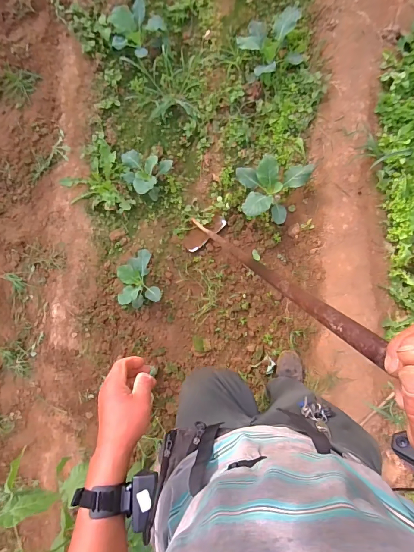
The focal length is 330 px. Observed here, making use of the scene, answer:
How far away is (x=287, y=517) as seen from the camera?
0.26 m

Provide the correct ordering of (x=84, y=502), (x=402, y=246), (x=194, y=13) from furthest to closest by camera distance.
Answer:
1. (x=194, y=13)
2. (x=402, y=246)
3. (x=84, y=502)

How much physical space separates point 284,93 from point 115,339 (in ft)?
4.52

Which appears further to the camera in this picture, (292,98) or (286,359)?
(292,98)

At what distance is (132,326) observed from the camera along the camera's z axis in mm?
1594

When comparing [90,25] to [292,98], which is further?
[90,25]

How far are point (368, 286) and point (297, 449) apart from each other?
1.07 meters

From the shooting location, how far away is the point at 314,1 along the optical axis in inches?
62.65

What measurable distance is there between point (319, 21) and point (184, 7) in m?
0.64

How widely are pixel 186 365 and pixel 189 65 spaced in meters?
1.37

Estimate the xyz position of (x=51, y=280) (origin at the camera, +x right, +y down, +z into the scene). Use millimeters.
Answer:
(-764, 28, 1631)

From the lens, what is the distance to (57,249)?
5.328 feet

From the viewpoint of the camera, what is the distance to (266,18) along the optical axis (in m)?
1.63

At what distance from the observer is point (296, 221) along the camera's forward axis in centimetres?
153.9

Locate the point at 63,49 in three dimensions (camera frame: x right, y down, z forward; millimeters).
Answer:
(-696, -1088, 1719)

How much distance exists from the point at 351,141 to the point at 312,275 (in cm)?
59.2

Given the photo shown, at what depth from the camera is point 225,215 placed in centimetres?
156.2

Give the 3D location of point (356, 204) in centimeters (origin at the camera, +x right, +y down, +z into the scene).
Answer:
(63.0, -29.5, 143.3)

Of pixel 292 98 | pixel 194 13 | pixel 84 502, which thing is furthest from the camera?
pixel 194 13

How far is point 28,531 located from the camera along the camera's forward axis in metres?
1.51

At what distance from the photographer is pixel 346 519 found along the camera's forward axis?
0.819 feet

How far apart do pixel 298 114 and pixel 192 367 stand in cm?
122.5

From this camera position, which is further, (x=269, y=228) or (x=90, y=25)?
(x=90, y=25)
